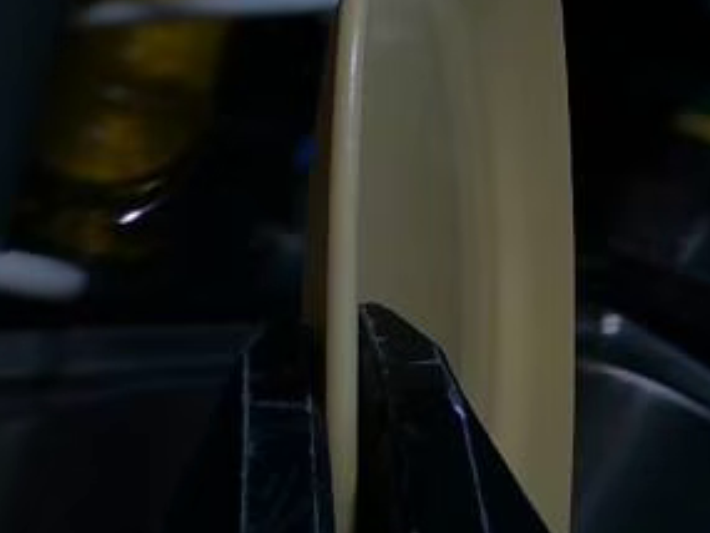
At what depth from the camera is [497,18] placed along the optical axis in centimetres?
22.5

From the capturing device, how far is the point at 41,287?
336mm

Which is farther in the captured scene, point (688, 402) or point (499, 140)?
point (688, 402)

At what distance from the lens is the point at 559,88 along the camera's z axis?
0.24 m

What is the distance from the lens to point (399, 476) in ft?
0.26

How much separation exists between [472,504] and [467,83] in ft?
0.53

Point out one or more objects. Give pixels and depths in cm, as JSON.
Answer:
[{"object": "plate", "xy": [464, 108], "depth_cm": 22.5}]

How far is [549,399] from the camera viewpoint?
0.817 feet

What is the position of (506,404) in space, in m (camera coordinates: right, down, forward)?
(0.035, 0.032, 0.243)

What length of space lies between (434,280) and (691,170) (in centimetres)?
62.8

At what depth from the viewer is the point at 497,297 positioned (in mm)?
241

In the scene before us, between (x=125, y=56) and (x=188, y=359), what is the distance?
140mm

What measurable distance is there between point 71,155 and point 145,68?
53mm

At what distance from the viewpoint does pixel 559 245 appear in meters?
0.25

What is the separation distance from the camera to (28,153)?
1.220 ft

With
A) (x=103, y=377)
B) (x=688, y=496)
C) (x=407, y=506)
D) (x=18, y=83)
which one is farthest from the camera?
(x=688, y=496)

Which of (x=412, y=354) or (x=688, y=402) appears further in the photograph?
(x=688, y=402)

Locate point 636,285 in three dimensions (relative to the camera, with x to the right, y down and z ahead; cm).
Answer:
(20.4, 1.3, 76.4)
